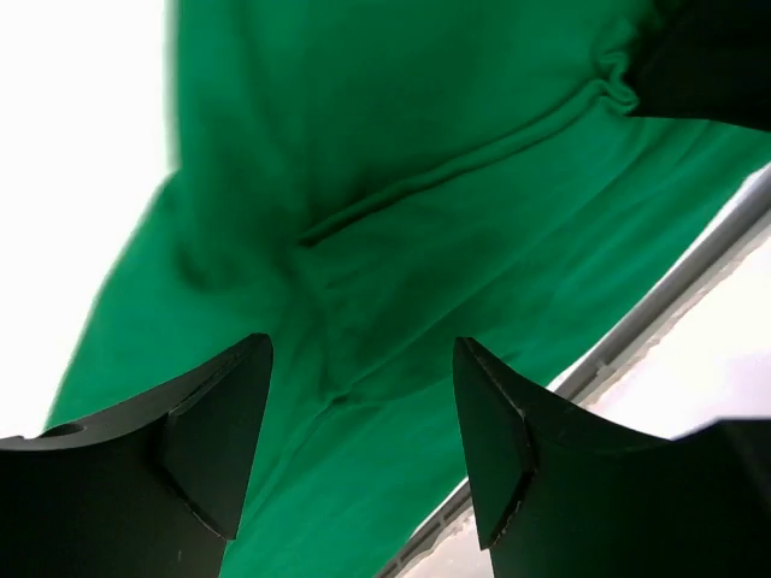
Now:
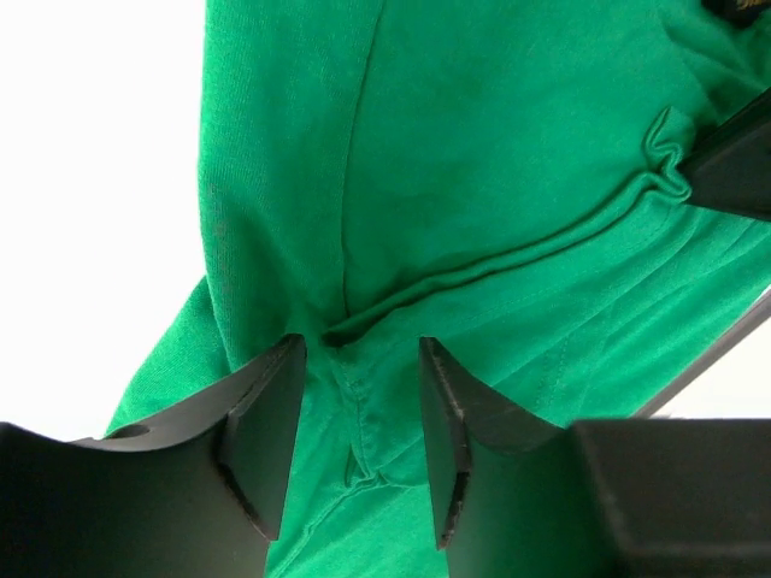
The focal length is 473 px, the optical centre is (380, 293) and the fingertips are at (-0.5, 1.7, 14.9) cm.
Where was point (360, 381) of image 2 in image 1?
[335, 290]
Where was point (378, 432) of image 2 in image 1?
[354, 347]
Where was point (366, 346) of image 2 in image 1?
[340, 249]
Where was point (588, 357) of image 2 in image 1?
[554, 269]
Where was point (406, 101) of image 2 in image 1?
out of view
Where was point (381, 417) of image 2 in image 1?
[357, 331]
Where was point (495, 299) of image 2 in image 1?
[467, 200]
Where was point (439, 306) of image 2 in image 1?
[412, 209]
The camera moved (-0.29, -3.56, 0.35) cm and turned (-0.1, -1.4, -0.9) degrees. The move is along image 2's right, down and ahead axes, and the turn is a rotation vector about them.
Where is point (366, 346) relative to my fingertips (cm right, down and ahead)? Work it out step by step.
Same point in image 1: (340, 249)
Lens distortion: small
Corrected for the turn = (340, 249) rotated by (0.1, 1.4, 0.9) degrees = (352, 248)
Shift in y = 248 - 346 = -98 px
Pixels from centre = 248 - 293 = -45 px
Depth = (focal length · move down - pixels from centre · move ahead) / shift = (473 · (-3.56) - (-45) · 0.35) / (-98) = (-1683.88 - (-15.75)) / (-98) = -1668.13 / (-98) = 17.0 cm
Right of the camera = (x - centre x) · depth / focal length = (366 - 380) · 17.0 / 473 = -0.5 cm
Down from the camera = (y - centre y) · depth / focal length = (346 - 293) · 17.0 / 473 = 1.9 cm
Offset = (right, down, depth) - fingertips = (-0.5, 1.9, 17.0) - (-0.5, 1.7, 14.9) = (0.0, 0.2, 2.1) cm
Between the fingers? maybe
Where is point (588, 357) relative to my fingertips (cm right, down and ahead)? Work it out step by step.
Same point in image 1: (554, 269)
Lens distortion: small
Corrected for the turn = (554, 269) rotated by (0.1, 1.4, 0.9) degrees = (568, 271)
Shift in y = 271 - 357 = -86 px
Pixels from centre = 271 - 293 = -22 px
Depth = (focal length · move down - pixels from centre · move ahead) / shift = (473 · (-3.56) - (-22) · 0.35) / (-86) = (-1683.88 - (-7.7)) / (-86) = -1676.18 / (-86) = 19.5 cm
Right of the camera = (x - centre x) · depth / focal length = (588 - 380) · 19.5 / 473 = 8.6 cm
Down from the camera = (y - centre y) · depth / focal length = (357 - 293) · 19.5 / 473 = 2.6 cm
Offset = (right, down, depth) - fingertips = (8.6, 2.6, 19.5) - (-0.5, 1.7, 14.9) = (9.1, 0.9, 4.6) cm
Between the fingers? no
